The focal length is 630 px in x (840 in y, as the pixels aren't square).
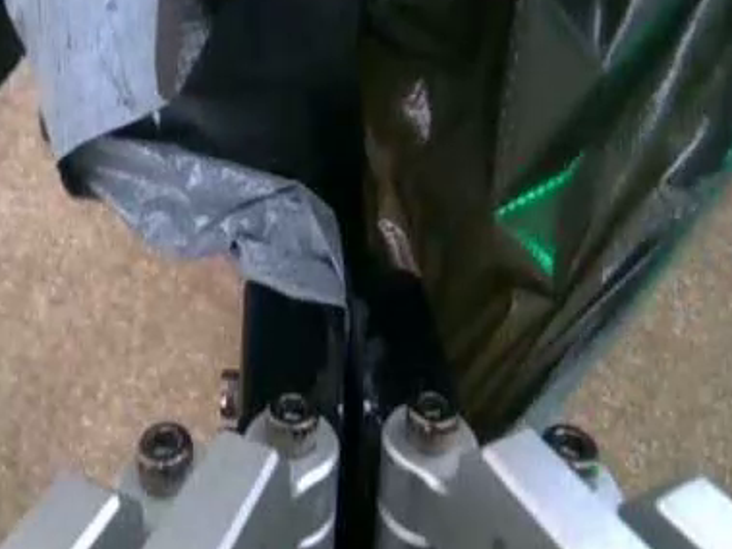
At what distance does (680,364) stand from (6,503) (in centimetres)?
36.1

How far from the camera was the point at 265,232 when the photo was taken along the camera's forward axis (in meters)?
0.115

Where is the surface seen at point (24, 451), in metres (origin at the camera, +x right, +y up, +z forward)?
(-0.201, -0.079, 0.342)

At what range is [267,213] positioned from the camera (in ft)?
0.378

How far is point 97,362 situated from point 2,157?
160 millimetres

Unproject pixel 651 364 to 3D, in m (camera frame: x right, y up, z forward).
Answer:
(0.137, -0.032, 0.328)

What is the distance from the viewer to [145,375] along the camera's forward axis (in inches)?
13.81

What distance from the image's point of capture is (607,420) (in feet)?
1.054

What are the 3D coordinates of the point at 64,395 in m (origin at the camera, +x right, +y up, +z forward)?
(-0.180, -0.055, 0.351)

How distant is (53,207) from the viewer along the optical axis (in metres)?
0.399

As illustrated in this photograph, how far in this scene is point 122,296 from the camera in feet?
1.212

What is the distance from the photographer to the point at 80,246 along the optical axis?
15.17 inches

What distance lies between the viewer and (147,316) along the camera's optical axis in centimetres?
36.4

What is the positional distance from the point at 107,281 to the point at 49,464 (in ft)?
0.295

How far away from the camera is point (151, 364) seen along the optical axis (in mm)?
353
